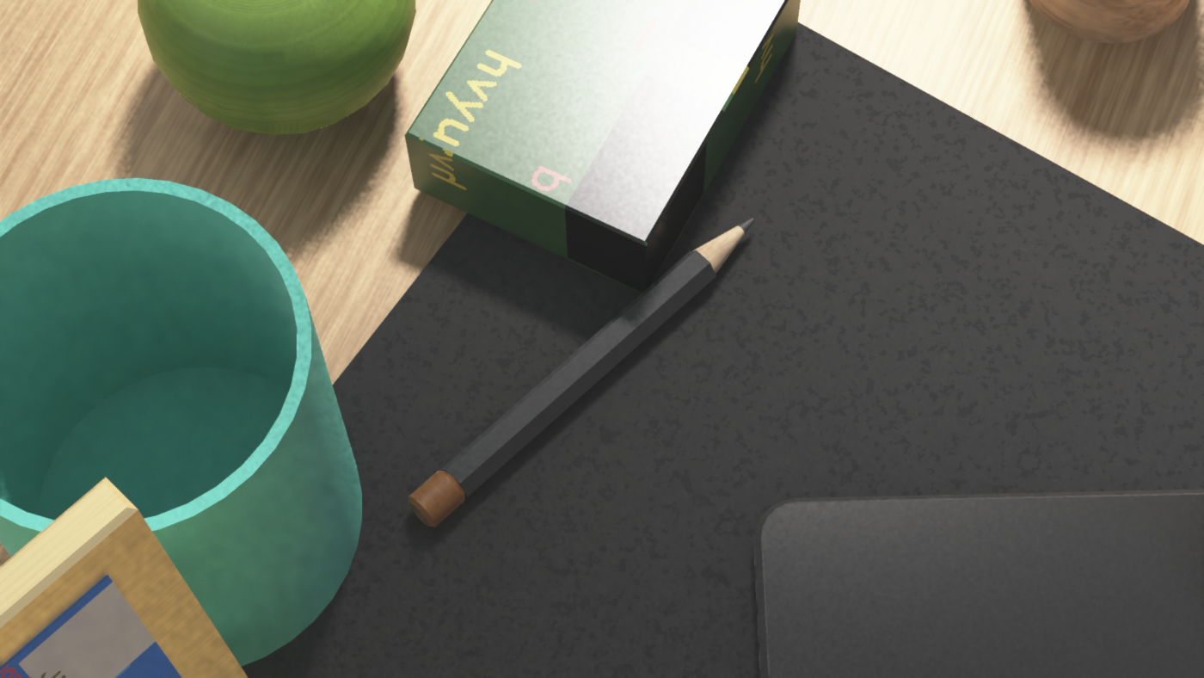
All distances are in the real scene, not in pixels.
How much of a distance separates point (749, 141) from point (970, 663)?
0.153m

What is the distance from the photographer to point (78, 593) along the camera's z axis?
331 mm

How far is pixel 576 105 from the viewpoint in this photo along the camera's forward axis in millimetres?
565

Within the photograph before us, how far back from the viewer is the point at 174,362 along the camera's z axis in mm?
560

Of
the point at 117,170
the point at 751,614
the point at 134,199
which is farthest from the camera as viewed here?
the point at 117,170

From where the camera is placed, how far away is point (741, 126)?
593mm

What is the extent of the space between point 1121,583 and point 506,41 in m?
0.203

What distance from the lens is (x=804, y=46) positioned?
606 mm

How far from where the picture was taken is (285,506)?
1.570ft

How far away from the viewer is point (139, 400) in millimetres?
560

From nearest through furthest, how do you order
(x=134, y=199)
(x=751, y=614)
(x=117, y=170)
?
1. (x=134, y=199)
2. (x=751, y=614)
3. (x=117, y=170)

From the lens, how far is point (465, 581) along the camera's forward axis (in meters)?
0.543

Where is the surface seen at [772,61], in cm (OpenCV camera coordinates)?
(4.5, -7.3, 59.4)

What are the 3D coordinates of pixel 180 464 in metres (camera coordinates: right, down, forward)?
(-0.104, 0.031, 0.553)

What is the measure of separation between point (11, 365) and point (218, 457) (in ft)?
0.205

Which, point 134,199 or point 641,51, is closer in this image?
point 134,199

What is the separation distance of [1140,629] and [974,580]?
0.131ft

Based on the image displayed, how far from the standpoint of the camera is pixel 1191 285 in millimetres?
574

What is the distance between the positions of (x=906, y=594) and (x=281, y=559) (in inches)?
5.81

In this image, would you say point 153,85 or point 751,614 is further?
point 153,85

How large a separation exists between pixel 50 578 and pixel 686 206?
27.7 cm

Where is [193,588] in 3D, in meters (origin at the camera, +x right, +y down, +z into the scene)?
(-0.087, 0.053, 0.481)
